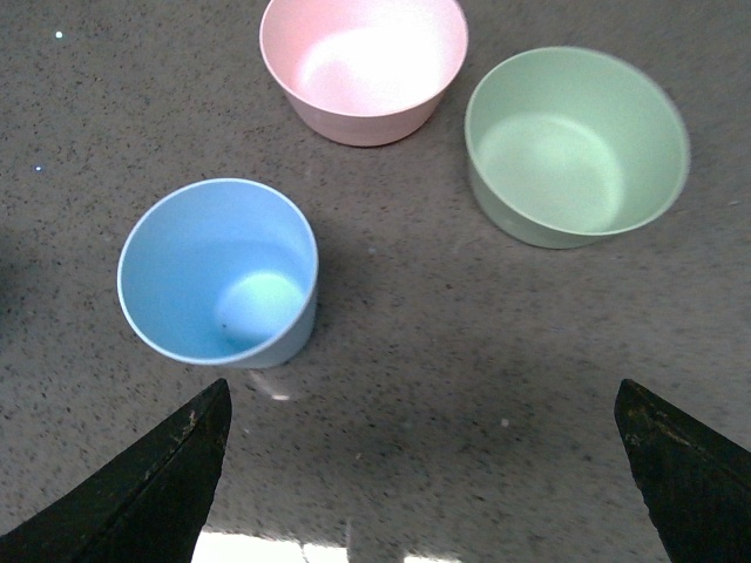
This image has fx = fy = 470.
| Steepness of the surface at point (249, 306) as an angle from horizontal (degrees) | 3 |
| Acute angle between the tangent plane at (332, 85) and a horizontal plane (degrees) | 5 |
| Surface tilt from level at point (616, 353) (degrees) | 0 |
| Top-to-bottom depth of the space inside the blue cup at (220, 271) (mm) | 79 |
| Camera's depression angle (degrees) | 70 |
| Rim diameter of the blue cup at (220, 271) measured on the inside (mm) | 72 |
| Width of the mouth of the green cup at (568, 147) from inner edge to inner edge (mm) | 111 |
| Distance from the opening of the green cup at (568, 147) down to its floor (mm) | 45 |
